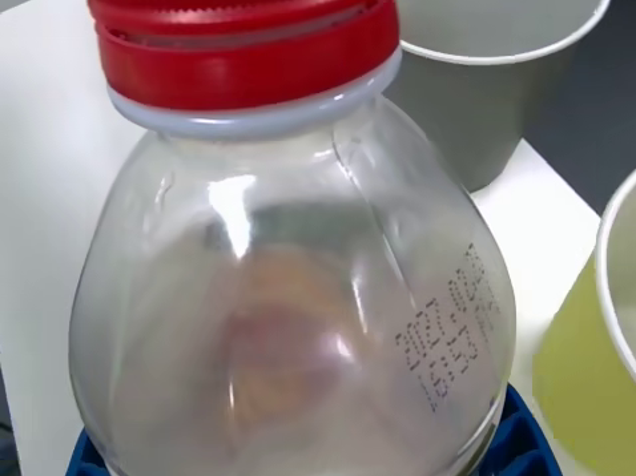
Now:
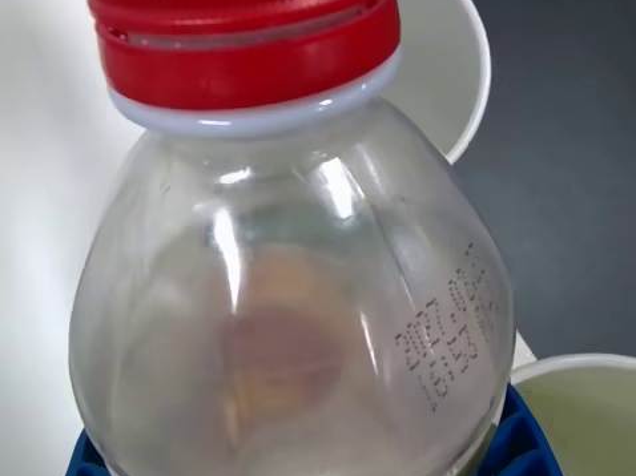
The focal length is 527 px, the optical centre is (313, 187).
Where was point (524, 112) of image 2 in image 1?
[582, 159]
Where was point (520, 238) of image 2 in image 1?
hidden
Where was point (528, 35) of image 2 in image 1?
[579, 93]
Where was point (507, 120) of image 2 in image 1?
[566, 167]
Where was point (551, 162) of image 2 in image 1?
hidden
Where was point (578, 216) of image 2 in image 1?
out of view
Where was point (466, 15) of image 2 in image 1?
out of view
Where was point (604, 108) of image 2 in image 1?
out of view
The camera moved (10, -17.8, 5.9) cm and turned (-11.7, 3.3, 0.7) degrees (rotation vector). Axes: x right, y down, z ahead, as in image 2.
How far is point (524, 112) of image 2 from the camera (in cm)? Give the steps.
Same point in image 1: (582, 159)
Lens distortion: small
With the camera's turn undone = (582, 159) rotated by (11.7, -3.3, -0.7) degrees = (552, 47)
Parallax in y = 47 - 112 = -65 px
Pixels from centre = 47 - 187 = -140 px
Depth = (focal length * move down - pixels from centre * move ahead) / parallax = (527 * (-17.8) - (-140) * 5.9) / (-65) = (-9380.6 - (-826)) / (-65) = -8554.6 / (-65) = 131.6 cm
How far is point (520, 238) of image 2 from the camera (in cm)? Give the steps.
Same point in image 1: hidden, so can't triangulate
Depth: about 122.6 cm
